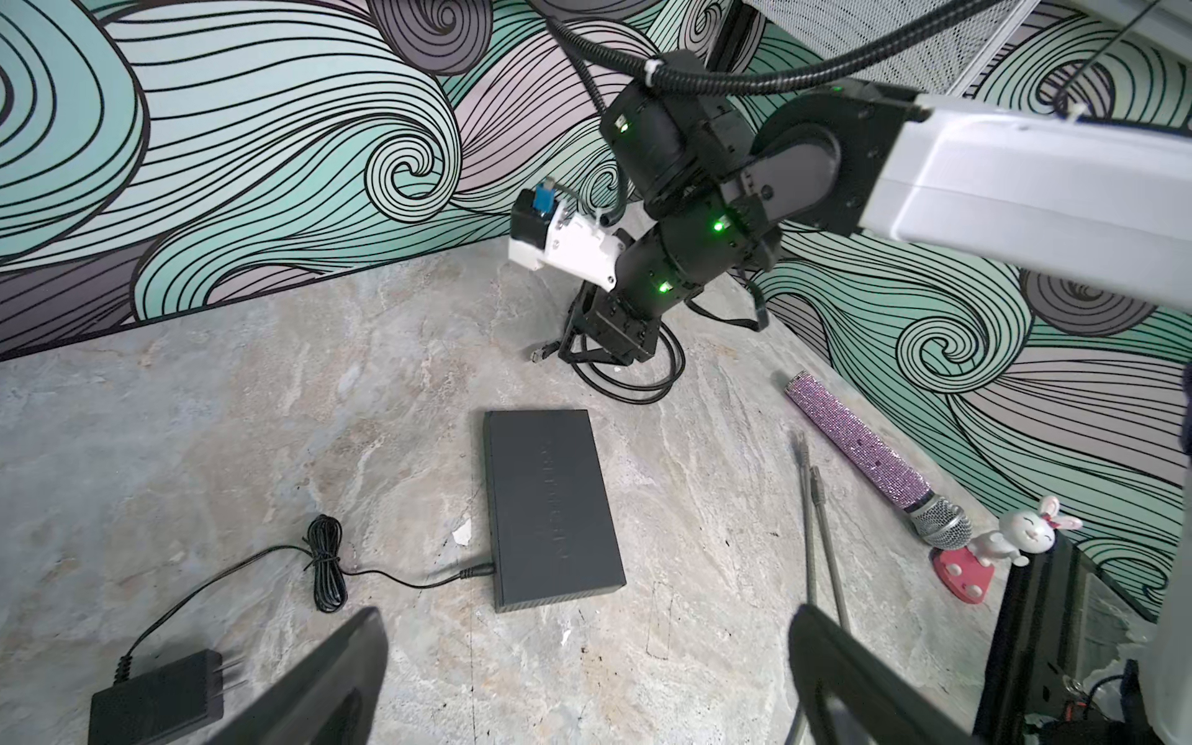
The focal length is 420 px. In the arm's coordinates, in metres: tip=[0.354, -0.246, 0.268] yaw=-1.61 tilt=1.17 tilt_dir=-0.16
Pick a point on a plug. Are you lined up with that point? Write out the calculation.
Plug: at (155, 707)
Where the gripper would land if it went straight down: (487, 710)
Gap right in the picture ≈ -0.186 m
Gap up in the picture ≈ 0.000 m
Picture right, in the arm's axes = (cos(yaw), sin(yaw)) = (cos(-1.61), sin(-1.61)) = (-0.039, -0.999)
Picture up, in the arm's axes = (-sin(yaw), cos(yaw)) = (0.999, -0.039)
Move = gap right × picture right + gap up × picture up = -0.186 × (-0.039, -0.999) + 0.000 × (0.999, -0.039) = (0.007, 0.186) m
New position = tip + move = (0.354, -0.246) + (0.007, 0.186) = (0.361, -0.060) m
Distance to move = √(0.007² + 0.186²) = 0.186 m
Lined up (within 0.02 m)? 0.186 ≥ 0.02, so no
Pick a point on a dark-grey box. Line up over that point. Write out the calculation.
Dark-grey box: at (556, 552)
Where the gripper would land if it went straight down: (487, 710)
Gap right in the picture ≈ 0.040 m
Gap up in the picture ≈ 0.096 m
Picture right, in the arm's axes = (cos(yaw), sin(yaw)) = (cos(-1.61), sin(-1.61)) = (-0.039, -0.999)
Picture up, in the arm's axes = (-sin(yaw), cos(yaw)) = (0.999, -0.039)
Move = gap right × picture right + gap up × picture up = 0.040 × (-0.039, -0.999) + 0.096 × (0.999, -0.039) = (0.094, -0.044) m
New position = tip + move = (0.354, -0.246) + (0.094, -0.044) = (0.448, -0.290) m
Distance to move = √(0.094² + (-0.044)²) = 0.104 m
Lined up already (within 0.02 m)? 0.104 ≥ 0.02, so no
